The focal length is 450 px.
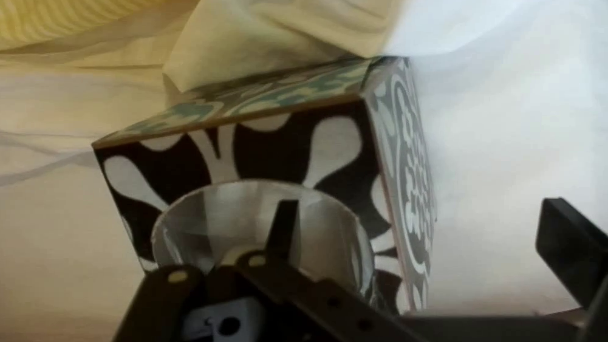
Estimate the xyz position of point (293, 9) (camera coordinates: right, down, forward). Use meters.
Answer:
(-0.005, -0.081, 0.222)

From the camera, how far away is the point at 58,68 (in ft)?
1.047

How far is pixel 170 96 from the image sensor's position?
246 mm

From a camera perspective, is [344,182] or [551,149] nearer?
[344,182]

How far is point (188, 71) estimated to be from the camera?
0.230 m

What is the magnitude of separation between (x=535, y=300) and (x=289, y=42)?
243 mm

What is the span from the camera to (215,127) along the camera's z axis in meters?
0.159

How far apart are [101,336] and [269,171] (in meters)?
0.349

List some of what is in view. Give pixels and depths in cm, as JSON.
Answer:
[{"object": "box", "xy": [275, 146], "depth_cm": 15.5}]

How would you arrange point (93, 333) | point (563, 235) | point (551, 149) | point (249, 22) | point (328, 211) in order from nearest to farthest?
point (563, 235) → point (328, 211) → point (249, 22) → point (551, 149) → point (93, 333)

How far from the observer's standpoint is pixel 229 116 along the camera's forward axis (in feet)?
0.524

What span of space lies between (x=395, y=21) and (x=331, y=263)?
11.2 cm

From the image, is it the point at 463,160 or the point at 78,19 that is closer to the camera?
the point at 463,160

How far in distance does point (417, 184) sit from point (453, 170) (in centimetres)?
7.5

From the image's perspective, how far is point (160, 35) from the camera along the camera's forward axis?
0.302m

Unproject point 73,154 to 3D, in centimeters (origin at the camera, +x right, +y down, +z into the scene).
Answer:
(-17.1, -1.3, 34.8)

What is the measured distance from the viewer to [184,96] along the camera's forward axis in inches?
9.44

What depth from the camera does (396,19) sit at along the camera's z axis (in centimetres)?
20.0
